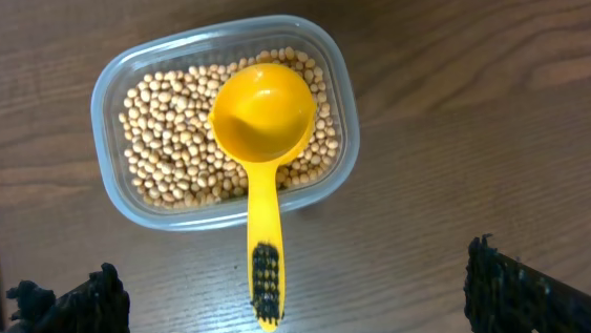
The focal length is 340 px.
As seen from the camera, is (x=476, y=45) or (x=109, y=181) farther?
(x=476, y=45)

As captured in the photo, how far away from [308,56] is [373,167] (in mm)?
108

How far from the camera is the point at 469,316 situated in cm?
8.5

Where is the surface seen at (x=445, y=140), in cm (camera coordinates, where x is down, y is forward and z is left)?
(-2.1, 27.9, -12.1)

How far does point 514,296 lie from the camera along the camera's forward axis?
75 millimetres

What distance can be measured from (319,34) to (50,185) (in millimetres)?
252

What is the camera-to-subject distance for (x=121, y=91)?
216 millimetres

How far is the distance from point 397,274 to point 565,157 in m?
0.164

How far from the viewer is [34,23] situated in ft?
0.922

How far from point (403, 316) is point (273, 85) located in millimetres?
208

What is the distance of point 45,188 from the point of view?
27.9 centimetres

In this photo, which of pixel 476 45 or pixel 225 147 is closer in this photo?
pixel 225 147

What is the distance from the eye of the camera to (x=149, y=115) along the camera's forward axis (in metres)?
0.223

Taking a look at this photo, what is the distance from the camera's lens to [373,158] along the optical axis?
10.97 inches

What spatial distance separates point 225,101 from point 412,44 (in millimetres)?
164

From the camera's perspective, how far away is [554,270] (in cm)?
27.6

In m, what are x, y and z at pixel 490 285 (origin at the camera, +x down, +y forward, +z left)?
(0.028, 0.082, -0.046)

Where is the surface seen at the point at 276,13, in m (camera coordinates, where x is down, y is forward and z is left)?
(-0.127, 0.281, 0.016)

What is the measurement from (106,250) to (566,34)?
416 mm

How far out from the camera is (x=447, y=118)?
0.279 meters

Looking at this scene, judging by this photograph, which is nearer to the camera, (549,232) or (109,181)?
(109,181)
